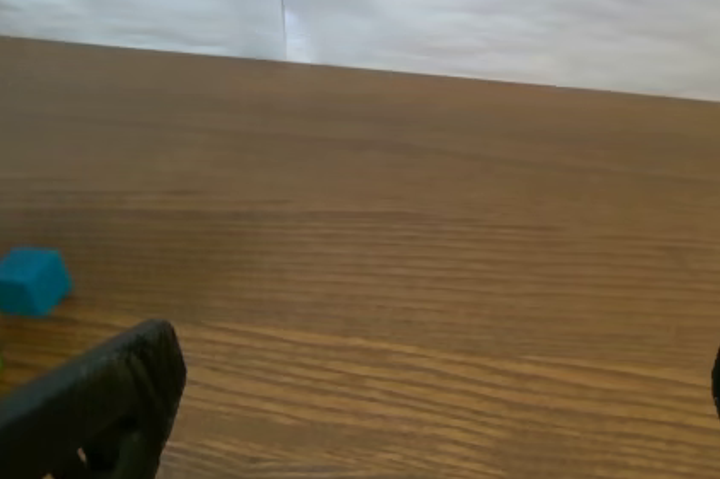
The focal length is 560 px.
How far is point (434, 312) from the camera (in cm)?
33.4
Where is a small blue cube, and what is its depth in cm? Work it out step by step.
Position in the image: (28, 280)
Edges: (12, 249), (45, 315)
Size in the image = √((45 − 12)² + (315 − 249)²) = 74 px
Real size ≈ 4.2 cm
Depth = focal length × real size / size in the image = 560 × 4.2 / 74 = 31.8 cm
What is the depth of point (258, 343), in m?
0.306
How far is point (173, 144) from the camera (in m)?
0.476
